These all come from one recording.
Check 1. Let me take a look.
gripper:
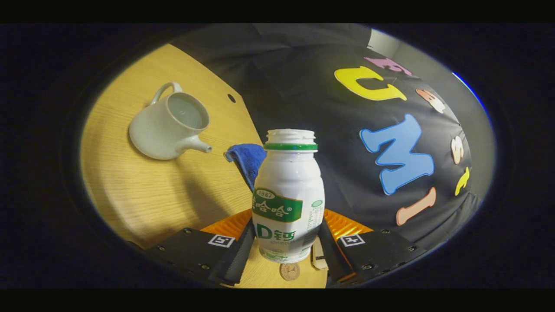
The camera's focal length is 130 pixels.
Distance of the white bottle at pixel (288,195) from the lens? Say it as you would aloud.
eighty-five millimetres
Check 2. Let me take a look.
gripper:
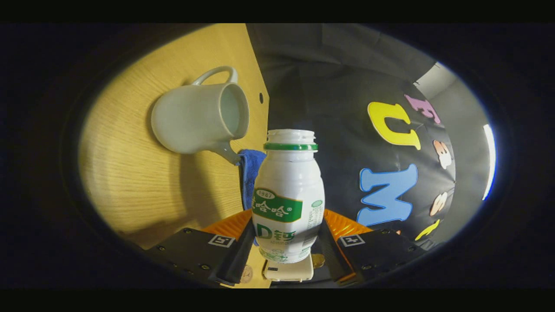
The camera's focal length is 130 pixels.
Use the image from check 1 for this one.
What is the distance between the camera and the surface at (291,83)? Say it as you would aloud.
four hundred seventy-six millimetres
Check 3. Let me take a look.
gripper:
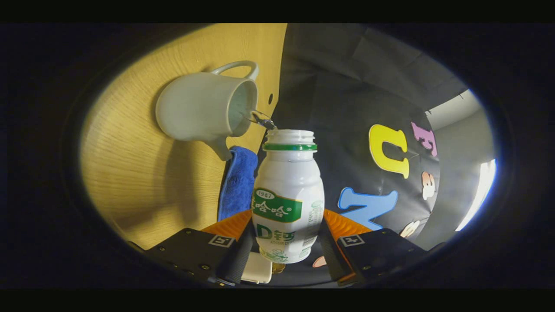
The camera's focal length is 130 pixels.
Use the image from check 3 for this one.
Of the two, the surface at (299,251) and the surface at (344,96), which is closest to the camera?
the surface at (299,251)
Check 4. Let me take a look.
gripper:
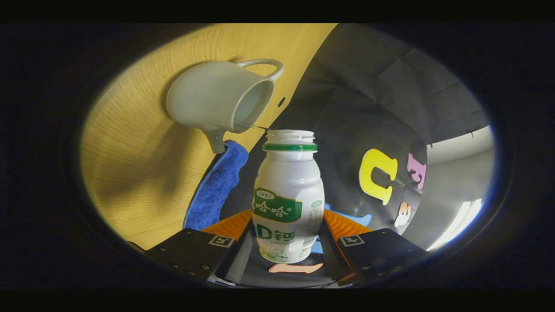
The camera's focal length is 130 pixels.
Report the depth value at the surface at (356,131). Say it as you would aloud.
five hundred sixty-four millimetres
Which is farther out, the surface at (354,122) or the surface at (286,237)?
the surface at (354,122)
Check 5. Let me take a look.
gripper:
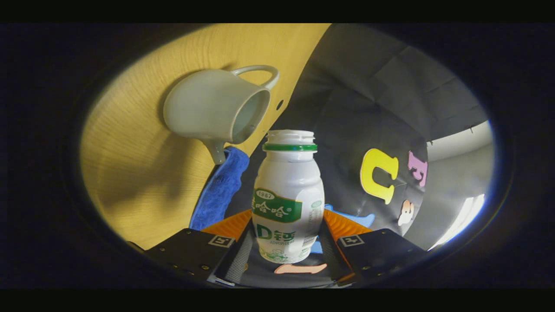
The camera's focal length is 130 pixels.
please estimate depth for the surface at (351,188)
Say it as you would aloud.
five hundred seventy-one millimetres
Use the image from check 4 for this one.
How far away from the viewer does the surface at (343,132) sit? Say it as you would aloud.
five hundred seventy millimetres
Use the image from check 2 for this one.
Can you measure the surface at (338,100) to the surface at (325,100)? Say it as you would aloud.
sixty-six millimetres
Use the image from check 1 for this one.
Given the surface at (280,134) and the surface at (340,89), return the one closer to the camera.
the surface at (280,134)
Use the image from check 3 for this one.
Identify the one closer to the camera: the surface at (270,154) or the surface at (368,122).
the surface at (270,154)
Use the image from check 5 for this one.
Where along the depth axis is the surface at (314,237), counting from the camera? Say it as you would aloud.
one hundred nine millimetres
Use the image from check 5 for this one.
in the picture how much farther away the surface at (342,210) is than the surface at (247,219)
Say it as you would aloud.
four hundred sixty-six millimetres
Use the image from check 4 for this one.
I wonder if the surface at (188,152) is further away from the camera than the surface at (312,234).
yep
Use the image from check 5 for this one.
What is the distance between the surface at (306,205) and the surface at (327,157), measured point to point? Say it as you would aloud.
five hundred forty-five millimetres
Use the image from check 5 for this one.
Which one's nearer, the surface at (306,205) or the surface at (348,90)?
the surface at (306,205)
